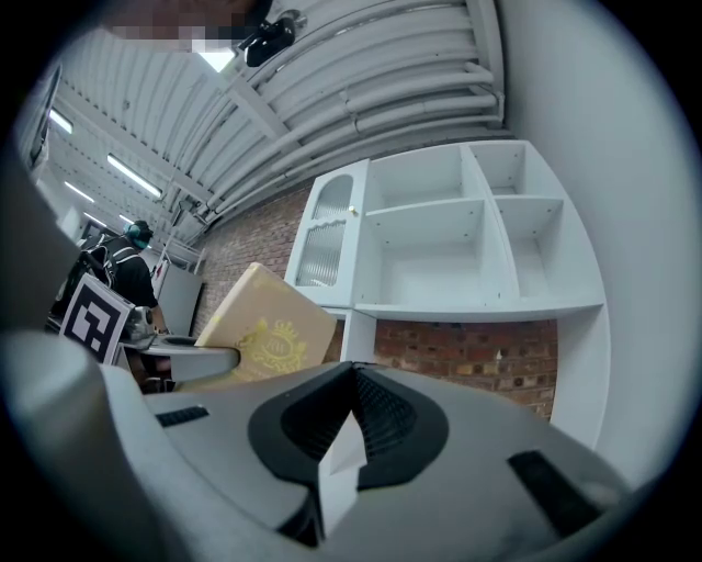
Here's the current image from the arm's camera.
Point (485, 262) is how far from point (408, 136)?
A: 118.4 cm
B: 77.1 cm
A
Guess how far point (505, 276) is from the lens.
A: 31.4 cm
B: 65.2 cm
A
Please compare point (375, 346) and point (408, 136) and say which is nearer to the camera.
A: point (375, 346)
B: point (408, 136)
A
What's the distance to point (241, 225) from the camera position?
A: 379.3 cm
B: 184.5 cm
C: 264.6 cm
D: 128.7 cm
B
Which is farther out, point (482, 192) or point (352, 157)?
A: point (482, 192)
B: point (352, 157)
B
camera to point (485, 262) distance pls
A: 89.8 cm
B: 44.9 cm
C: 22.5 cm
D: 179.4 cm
B
